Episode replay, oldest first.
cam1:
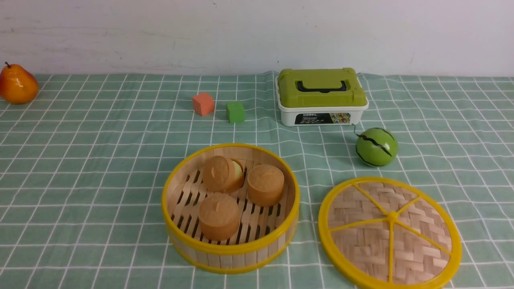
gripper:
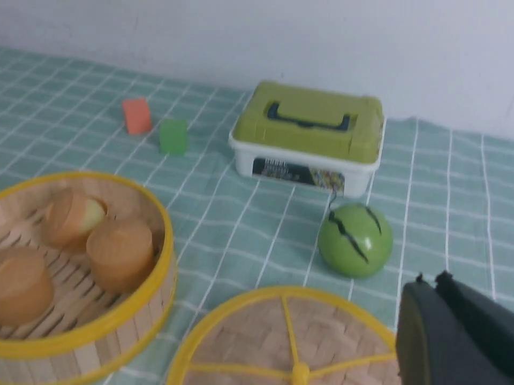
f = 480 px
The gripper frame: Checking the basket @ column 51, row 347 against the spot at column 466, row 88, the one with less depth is the basket @ column 51, row 347.
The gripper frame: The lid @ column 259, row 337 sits 43.4cm from the camera.
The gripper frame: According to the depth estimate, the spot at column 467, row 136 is 74.2cm from the camera.
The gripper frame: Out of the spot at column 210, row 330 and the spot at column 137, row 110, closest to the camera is the spot at column 210, row 330.
